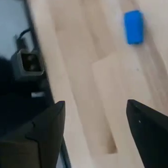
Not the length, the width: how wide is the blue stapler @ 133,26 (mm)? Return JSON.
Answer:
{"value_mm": 23}
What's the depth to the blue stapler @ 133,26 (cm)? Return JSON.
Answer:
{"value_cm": 19.0}
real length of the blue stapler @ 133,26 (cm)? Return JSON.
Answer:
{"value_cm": 3.9}
